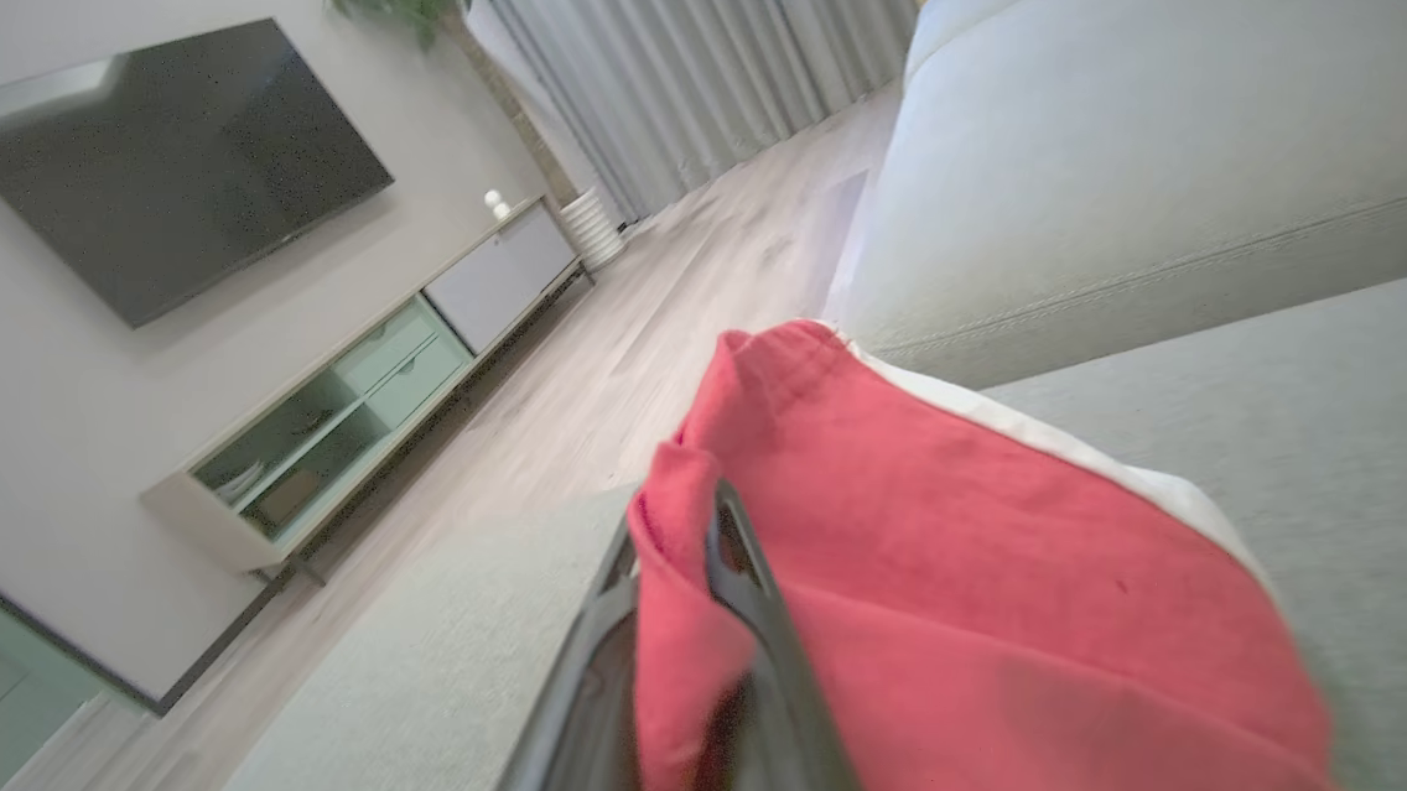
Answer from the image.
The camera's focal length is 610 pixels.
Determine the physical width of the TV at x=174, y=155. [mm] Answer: 741 millimetres
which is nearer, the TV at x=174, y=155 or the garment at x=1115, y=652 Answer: the garment
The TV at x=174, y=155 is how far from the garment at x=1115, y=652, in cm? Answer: 267.8 centimetres
